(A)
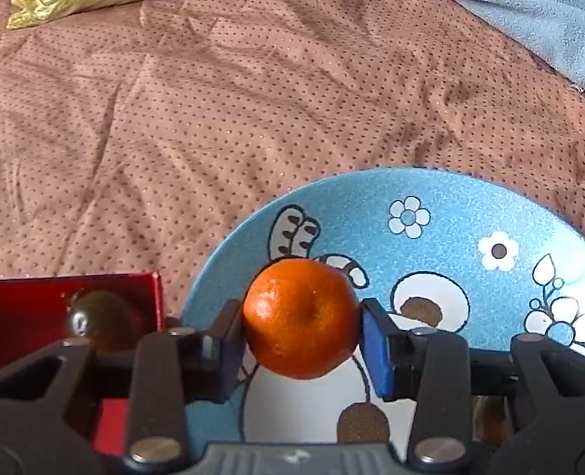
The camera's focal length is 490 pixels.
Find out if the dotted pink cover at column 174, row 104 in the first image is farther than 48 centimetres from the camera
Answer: No.
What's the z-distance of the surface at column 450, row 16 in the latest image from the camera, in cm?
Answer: Around 40.6 centimetres.
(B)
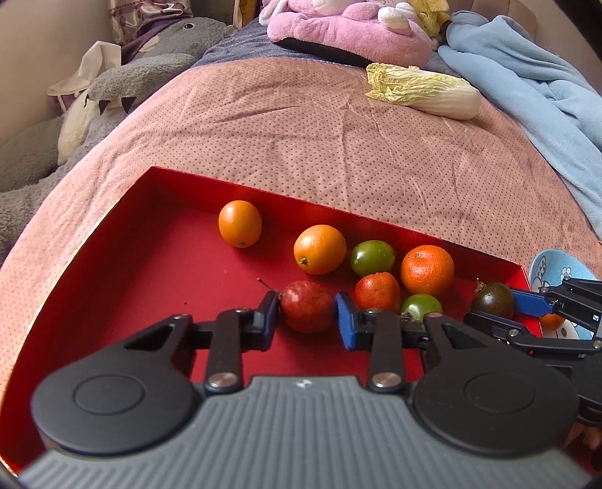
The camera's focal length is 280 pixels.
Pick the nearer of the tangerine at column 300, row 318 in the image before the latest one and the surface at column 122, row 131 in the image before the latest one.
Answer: The nearer one is the tangerine at column 300, row 318 in the image before the latest one.
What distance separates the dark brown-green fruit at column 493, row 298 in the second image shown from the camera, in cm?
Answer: Close to 16.7 centimetres.
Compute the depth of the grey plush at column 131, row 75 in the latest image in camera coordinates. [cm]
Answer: It's about 55.1 centimetres away.
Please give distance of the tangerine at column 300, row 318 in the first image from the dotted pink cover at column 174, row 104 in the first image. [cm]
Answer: About 20.9 centimetres, straight-line.
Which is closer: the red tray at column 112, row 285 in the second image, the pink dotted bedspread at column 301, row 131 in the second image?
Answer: The nearer one is the red tray.
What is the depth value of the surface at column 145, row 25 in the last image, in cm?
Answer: 83.1 centimetres or so.
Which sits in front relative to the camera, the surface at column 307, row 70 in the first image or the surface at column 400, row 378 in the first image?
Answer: It looks like the surface at column 400, row 378 in the first image is nearer.
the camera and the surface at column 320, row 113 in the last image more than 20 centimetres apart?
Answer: Yes.
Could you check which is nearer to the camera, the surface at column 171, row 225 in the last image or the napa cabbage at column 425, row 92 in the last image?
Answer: The surface at column 171, row 225 in the last image sits closer.
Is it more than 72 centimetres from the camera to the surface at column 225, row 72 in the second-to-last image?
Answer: No.
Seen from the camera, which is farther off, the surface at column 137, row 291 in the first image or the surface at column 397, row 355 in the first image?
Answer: Probably the surface at column 137, row 291 in the first image.
